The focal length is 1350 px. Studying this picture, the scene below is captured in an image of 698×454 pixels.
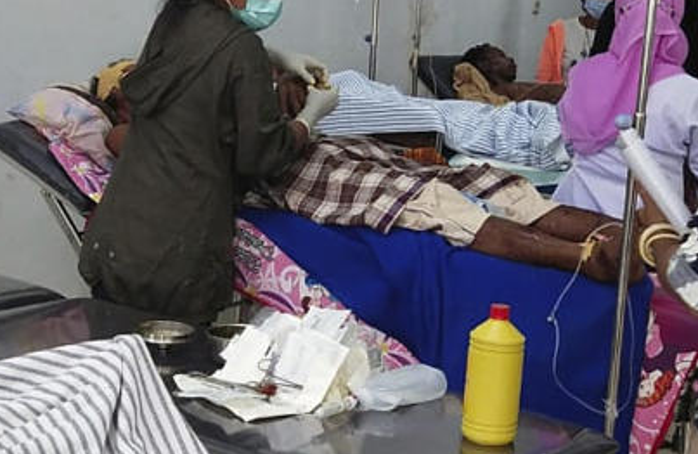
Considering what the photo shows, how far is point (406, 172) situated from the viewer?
132 inches

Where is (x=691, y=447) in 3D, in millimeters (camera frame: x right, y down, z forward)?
(532, 342, 2135)

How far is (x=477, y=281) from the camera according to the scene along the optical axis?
308 centimetres

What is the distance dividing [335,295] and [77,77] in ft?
5.68

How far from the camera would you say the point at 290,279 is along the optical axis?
10.9ft

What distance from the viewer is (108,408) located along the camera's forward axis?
172cm

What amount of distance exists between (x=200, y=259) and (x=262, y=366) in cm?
77

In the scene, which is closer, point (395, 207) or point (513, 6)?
point (395, 207)

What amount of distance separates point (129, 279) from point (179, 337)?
0.49m

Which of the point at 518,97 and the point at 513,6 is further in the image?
the point at 513,6

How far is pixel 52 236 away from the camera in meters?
4.64

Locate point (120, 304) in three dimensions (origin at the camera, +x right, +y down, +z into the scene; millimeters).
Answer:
(-499, 168, 2923)

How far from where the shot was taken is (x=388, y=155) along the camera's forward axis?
3597mm

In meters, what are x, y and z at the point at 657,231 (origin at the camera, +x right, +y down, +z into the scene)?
(0.49, 0.01, 2.19)

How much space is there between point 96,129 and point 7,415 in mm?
1797

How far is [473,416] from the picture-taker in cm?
207

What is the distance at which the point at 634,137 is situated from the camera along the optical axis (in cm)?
224

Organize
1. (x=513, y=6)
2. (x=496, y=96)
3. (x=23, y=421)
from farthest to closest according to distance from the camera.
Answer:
1. (x=513, y=6)
2. (x=496, y=96)
3. (x=23, y=421)

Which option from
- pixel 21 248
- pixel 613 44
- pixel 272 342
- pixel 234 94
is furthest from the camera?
pixel 21 248

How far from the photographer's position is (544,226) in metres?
3.14

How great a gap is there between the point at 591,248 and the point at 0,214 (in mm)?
2267

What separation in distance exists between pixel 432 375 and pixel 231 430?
1.38 ft

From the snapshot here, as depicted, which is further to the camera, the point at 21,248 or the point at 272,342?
the point at 21,248
